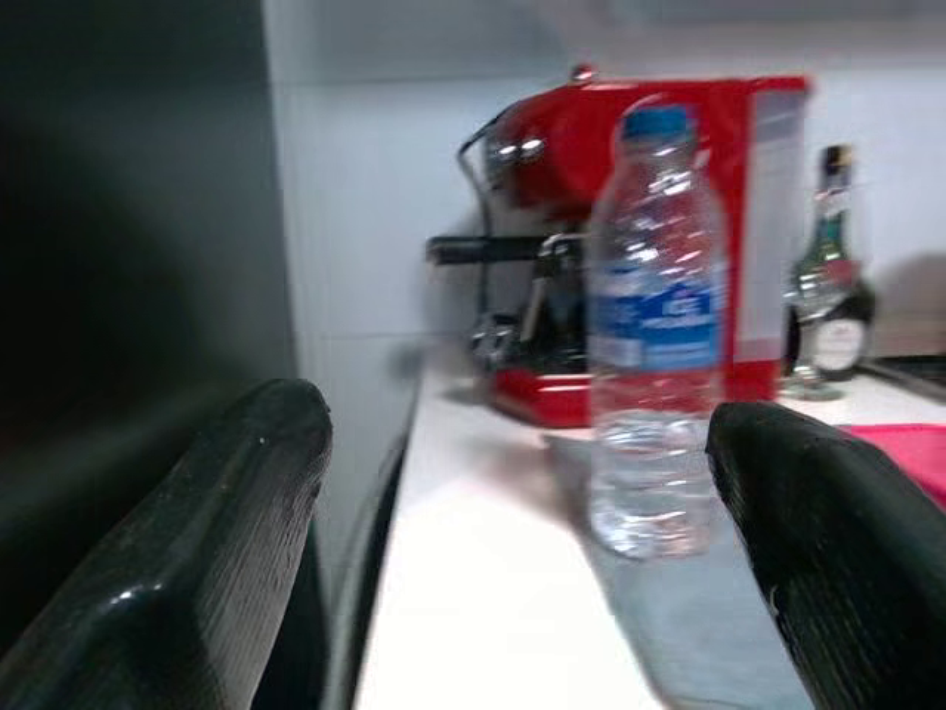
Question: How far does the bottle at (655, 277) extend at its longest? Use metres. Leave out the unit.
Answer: 0.207

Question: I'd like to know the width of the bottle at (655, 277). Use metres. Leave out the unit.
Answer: 0.059

